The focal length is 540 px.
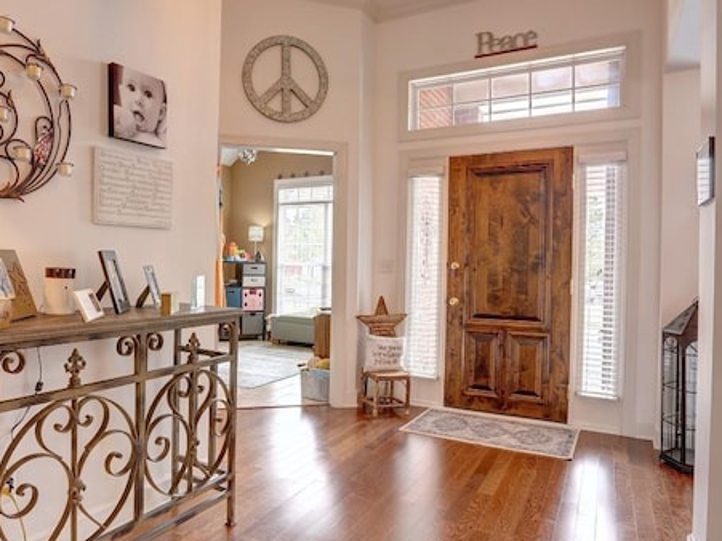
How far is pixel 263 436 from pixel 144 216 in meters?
2.01

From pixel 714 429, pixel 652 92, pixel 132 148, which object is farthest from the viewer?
pixel 652 92

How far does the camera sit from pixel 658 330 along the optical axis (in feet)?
13.6

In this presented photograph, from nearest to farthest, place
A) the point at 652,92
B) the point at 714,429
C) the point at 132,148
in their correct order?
the point at 714,429, the point at 132,148, the point at 652,92

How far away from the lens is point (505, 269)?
4.57 m

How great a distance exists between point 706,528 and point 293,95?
382 centimetres

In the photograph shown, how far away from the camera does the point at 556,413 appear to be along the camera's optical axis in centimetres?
445

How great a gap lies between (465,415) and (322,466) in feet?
5.37

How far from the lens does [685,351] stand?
12.1 ft

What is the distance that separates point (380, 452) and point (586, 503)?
4.04 ft

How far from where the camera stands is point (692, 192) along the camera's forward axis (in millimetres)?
3977

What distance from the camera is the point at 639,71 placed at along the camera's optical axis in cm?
416

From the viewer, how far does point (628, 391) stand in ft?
14.0

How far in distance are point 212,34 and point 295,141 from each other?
5.31ft

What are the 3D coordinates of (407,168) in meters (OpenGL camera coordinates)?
(0.40, 0.91, -4.87)

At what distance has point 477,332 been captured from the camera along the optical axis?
4670 mm

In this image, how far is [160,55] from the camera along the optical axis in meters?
2.59

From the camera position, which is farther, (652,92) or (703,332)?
(652,92)

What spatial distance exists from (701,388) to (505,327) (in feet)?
7.40

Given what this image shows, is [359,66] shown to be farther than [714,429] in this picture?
Yes

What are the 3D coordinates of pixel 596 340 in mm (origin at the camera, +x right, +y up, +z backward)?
(1780, -526, -4371)

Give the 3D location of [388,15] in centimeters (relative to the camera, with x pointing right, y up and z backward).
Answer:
(24, 232, -488)

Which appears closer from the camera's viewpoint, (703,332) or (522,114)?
(703,332)
